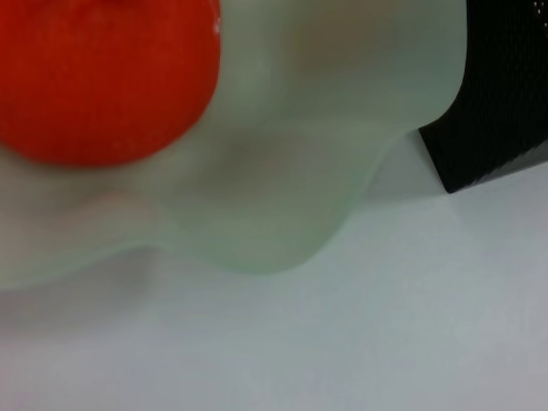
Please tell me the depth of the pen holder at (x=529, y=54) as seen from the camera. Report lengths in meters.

0.20 m.

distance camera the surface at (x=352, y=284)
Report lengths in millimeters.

224 mm.

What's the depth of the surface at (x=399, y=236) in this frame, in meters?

0.24 m.

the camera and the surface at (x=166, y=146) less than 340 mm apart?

Yes.

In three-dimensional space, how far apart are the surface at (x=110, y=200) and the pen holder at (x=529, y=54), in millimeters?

125 mm.

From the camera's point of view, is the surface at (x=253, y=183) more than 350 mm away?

No.

